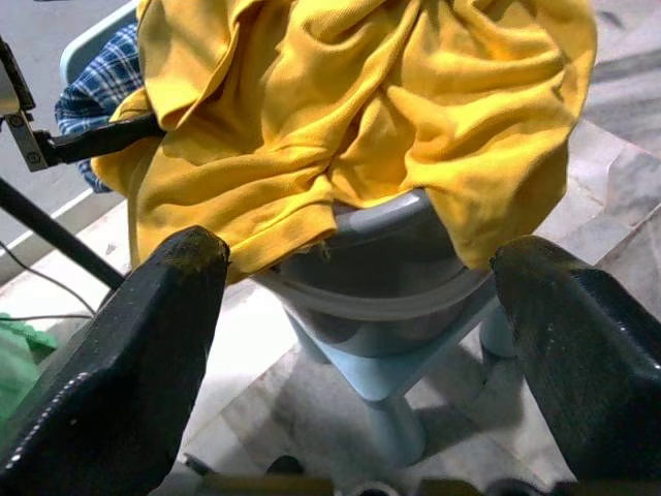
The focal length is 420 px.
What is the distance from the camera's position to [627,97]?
999 millimetres

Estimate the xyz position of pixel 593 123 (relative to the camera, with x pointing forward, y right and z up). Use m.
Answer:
(0.980, 0.609, 0.281)

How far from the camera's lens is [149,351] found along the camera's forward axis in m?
0.06

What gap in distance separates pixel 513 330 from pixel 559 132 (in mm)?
177

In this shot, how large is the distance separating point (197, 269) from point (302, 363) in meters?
0.75

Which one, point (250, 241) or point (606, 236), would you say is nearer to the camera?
point (250, 241)

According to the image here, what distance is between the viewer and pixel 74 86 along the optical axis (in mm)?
319

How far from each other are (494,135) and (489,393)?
1.967 ft

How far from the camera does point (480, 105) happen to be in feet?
0.77

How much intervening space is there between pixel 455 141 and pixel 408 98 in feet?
0.12

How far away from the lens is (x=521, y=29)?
0.25 m

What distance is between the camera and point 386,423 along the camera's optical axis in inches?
21.75

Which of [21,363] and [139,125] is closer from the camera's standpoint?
[139,125]

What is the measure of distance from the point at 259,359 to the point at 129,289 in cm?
79.3

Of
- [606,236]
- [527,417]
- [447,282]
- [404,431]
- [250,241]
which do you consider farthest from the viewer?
[606,236]

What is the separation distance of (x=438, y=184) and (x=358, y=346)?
0.30 meters

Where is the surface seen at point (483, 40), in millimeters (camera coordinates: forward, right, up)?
(249, 90, 121)

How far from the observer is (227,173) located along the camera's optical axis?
9.16 inches

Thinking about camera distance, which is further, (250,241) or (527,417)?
(527,417)

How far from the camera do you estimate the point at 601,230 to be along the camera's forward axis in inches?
32.60

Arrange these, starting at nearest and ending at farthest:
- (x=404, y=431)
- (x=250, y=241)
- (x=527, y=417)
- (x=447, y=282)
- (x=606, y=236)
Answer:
1. (x=250, y=241)
2. (x=447, y=282)
3. (x=404, y=431)
4. (x=527, y=417)
5. (x=606, y=236)

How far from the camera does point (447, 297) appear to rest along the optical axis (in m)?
0.31

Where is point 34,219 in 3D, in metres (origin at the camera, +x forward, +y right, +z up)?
(0.689, -0.488, 0.041)
